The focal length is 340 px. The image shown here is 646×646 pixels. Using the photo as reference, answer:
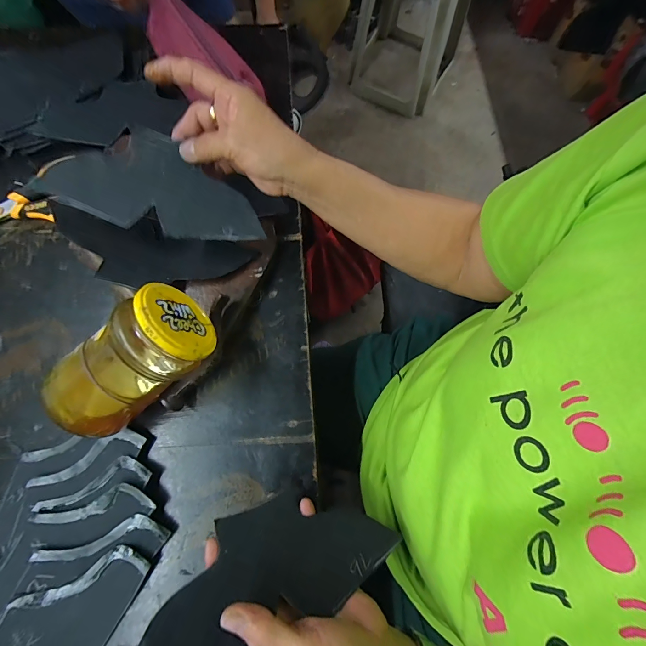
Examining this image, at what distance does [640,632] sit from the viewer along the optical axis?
144mm

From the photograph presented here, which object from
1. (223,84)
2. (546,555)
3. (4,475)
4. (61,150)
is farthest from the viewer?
(61,150)

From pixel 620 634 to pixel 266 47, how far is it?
663 millimetres

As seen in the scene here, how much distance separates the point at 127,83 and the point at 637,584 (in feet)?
1.98

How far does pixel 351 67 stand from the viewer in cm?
136.5

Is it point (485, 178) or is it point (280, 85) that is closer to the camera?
point (280, 85)

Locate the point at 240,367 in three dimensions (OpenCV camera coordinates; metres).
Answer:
(-0.086, 0.046, 0.351)

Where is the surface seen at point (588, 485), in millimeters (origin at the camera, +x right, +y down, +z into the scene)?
(135, 83, 174)

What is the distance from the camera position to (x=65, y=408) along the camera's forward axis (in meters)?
0.27

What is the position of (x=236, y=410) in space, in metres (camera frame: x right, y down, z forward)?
(-0.087, 0.087, 0.342)

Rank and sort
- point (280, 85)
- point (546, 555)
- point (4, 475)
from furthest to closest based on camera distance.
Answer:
point (280, 85) → point (4, 475) → point (546, 555)

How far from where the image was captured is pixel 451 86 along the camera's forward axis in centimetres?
135.5

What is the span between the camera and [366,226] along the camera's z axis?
1.098 feet

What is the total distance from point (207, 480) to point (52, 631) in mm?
154

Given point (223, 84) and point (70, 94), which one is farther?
point (70, 94)

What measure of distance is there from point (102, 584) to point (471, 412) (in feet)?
1.08

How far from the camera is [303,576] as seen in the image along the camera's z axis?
25.4 centimetres

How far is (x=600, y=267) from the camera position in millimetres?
171

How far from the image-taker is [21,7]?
1.16m

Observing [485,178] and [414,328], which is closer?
[414,328]

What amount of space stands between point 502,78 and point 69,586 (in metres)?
1.86

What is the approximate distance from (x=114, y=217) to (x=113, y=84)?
22.2cm

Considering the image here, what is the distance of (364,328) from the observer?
114.9 centimetres
